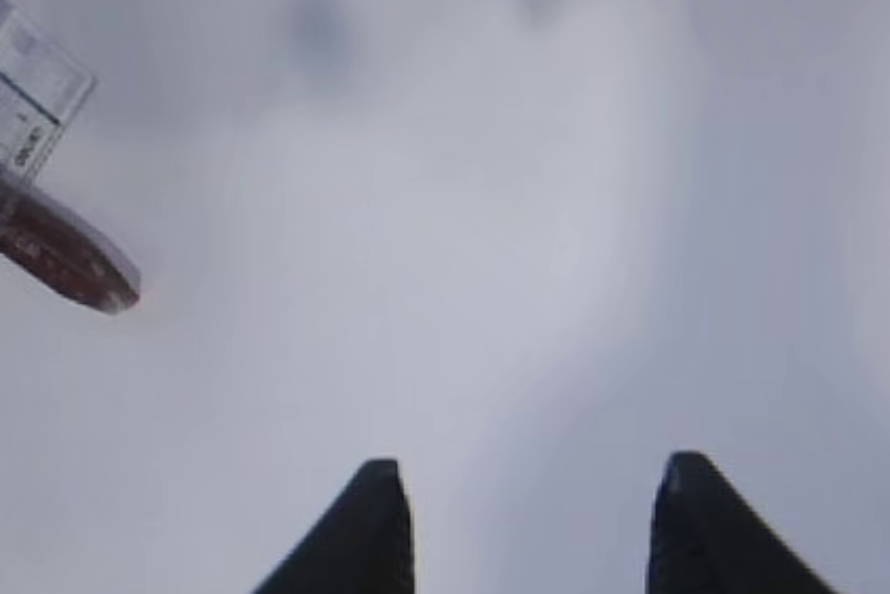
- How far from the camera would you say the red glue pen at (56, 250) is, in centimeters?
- Around 26.0 centimeters
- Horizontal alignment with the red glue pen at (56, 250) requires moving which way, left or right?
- Left
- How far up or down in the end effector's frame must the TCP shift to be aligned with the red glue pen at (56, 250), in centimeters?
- Down 3.0 centimeters
